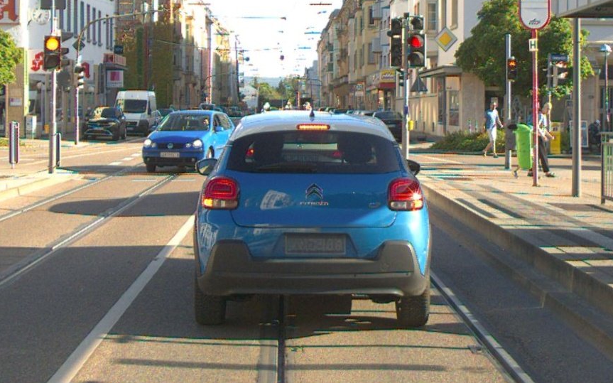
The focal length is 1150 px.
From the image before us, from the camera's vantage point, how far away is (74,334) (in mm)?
7871

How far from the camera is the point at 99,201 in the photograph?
63.1 ft

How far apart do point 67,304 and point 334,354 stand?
2.53 m

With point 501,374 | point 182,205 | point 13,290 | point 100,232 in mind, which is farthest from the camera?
point 182,205

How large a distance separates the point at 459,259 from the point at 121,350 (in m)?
5.28

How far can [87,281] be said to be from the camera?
1030 cm

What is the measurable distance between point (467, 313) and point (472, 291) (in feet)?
3.43

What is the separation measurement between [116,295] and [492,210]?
5.76 metres

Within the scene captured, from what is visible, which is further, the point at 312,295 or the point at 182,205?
the point at 182,205

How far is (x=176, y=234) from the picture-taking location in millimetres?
14124

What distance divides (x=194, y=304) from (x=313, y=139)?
1.94m

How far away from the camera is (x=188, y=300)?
369 inches

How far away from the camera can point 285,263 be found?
768 centimetres

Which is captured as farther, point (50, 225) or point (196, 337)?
point (50, 225)

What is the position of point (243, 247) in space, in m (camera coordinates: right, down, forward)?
(-0.42, 0.35, 7.68)

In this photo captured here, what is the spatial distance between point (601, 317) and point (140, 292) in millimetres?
3792

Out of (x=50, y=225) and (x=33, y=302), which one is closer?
(x=33, y=302)

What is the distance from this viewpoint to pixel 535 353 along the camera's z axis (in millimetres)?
7386

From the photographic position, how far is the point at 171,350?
7.46 m

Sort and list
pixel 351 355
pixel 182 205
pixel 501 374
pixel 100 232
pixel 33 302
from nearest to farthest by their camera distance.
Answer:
1. pixel 501 374
2. pixel 351 355
3. pixel 33 302
4. pixel 100 232
5. pixel 182 205

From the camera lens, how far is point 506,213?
43.6 feet

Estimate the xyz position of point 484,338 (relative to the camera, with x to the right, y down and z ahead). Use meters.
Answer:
(1.23, 0.96, 7.99)

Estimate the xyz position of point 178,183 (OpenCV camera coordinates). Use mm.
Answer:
(-2655, -159, 23912)
